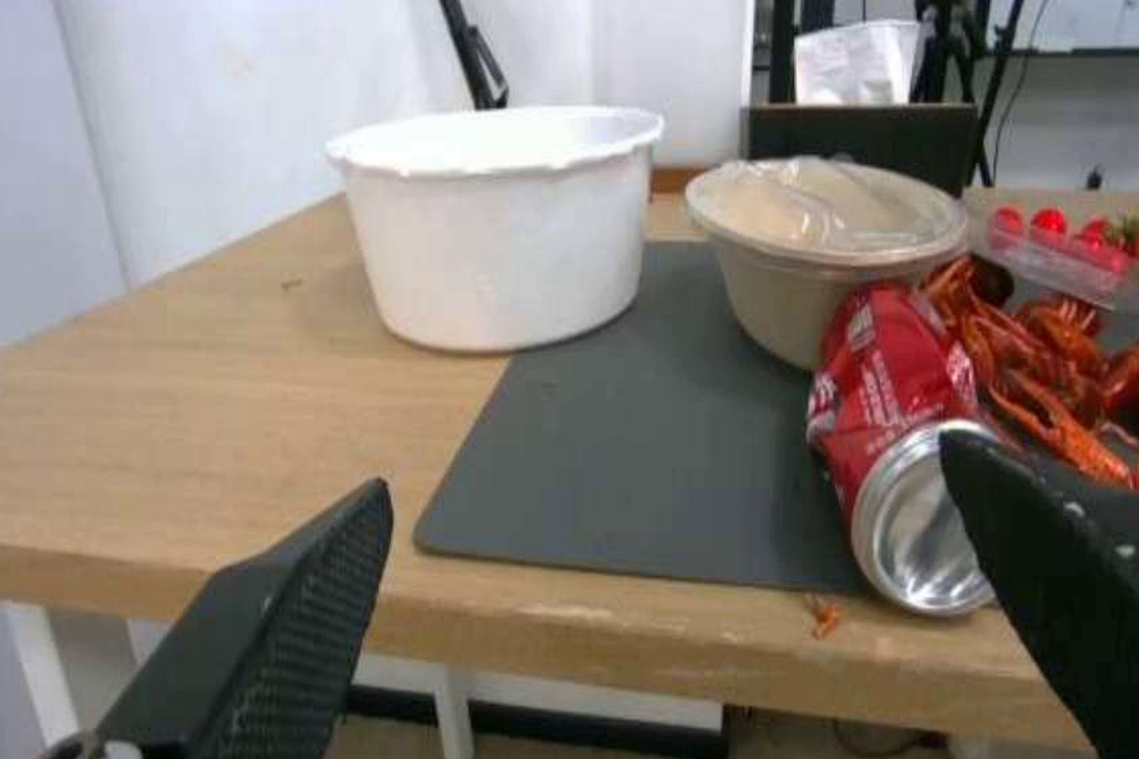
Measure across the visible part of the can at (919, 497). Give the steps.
Actual size ≈ 13.0 cm
Edges: (854, 290), (956, 614)
Size in pixels = √((956 - 854)² + (614 - 290)²) = 340 px
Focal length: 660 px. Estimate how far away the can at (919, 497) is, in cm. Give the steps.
Distance from the camera = focal length × actual size / size in pixels = 660 × 13.0 / 340 = 25.2 cm
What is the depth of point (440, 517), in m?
0.281
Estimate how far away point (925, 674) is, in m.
0.216
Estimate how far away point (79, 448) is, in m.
0.338
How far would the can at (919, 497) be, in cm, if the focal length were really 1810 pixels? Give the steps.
Distance from the camera = focal length × actual size / size in pixels = 1810 × 13.0 / 340 = 69.2 cm
